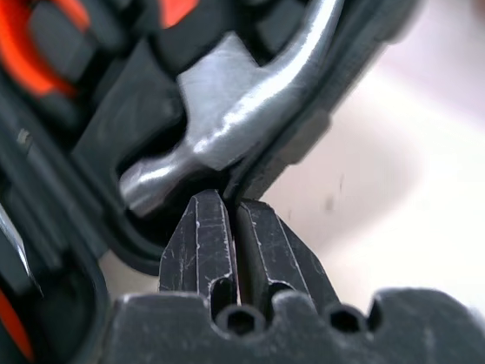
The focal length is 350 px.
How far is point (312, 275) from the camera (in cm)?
6.5
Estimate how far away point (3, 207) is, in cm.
13.7
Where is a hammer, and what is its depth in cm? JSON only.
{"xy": [250, 109], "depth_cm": 9.7}
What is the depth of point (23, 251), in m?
0.13
